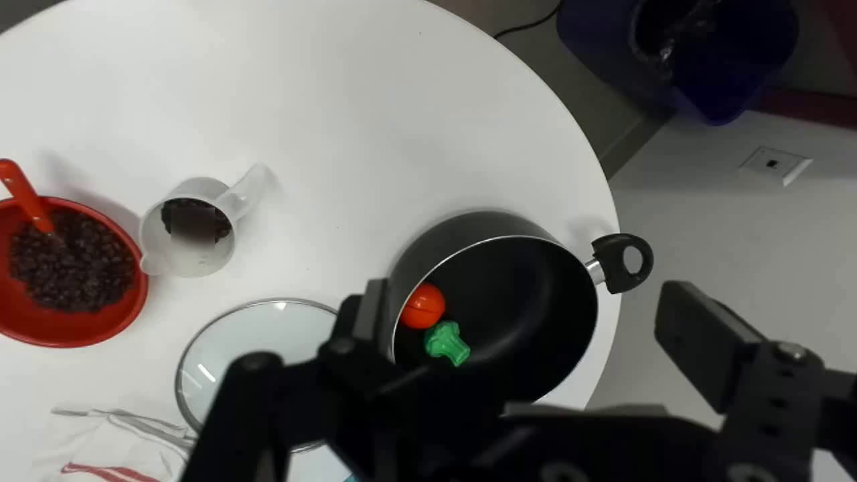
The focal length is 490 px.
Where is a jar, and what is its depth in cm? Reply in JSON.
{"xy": [191, 260], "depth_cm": 49.5}
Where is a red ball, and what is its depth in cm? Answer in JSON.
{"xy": [423, 306], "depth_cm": 57.8}
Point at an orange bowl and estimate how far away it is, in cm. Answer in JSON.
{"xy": [74, 334], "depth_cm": 50.8}
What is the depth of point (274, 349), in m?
0.61
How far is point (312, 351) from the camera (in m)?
0.63
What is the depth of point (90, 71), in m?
0.46
